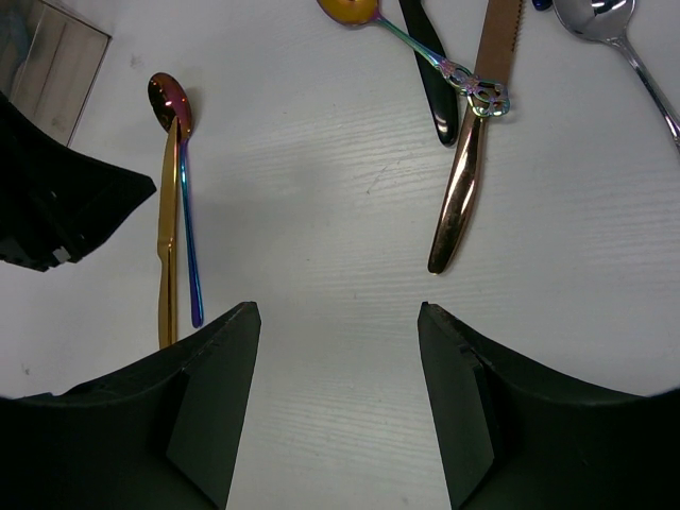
Would it be a mistake to describe the silver spoon at pixel x=593, y=20 as being to the left of the iridescent spoon at pixel x=487, y=96 in this photo?
A: no B: yes
B
If the iridescent spoon at pixel x=487, y=96 should be pushed away from the silver spoon at pixel x=593, y=20, do the fingers go on its left or right side in the camera image?
A: left B: right
B
